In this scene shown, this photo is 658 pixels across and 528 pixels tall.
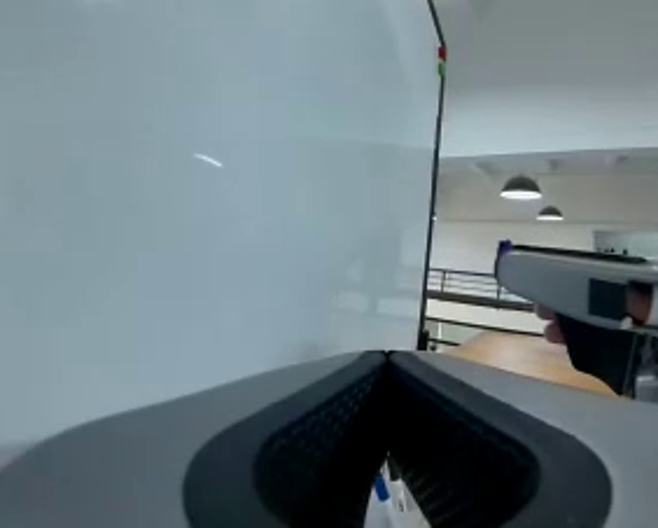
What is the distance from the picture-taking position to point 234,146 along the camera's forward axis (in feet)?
0.552

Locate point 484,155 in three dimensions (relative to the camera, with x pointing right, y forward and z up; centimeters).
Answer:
(125.3, 256.9, 85.5)

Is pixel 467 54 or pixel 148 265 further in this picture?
pixel 467 54

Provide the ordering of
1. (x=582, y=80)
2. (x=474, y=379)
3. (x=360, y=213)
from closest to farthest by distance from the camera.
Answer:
(x=474, y=379) < (x=360, y=213) < (x=582, y=80)

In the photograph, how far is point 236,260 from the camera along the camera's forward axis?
0.184m

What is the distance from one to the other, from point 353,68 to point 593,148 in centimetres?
265.3

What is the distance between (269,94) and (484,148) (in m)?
2.817

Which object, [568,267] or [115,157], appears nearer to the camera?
[115,157]

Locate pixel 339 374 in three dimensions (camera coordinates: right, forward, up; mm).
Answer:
(2, 101, -31)

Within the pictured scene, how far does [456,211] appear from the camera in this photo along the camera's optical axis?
19.871 feet

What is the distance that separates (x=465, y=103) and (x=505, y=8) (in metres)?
0.990

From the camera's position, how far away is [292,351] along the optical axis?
0.244m

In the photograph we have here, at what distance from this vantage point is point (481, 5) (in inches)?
91.34

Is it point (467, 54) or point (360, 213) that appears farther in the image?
point (467, 54)

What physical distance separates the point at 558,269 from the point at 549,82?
9.738 ft

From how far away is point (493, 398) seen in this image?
80 mm

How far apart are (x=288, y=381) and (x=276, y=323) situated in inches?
5.02

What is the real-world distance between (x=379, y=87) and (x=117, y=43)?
268 mm

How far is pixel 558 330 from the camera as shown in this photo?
21.4 cm

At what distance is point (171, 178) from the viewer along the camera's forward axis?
14.1 cm

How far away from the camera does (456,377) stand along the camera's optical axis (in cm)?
9.3

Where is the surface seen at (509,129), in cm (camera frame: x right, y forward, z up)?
(144.1, 242.3, 104.3)

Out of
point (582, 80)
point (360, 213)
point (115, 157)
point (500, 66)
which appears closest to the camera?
point (115, 157)
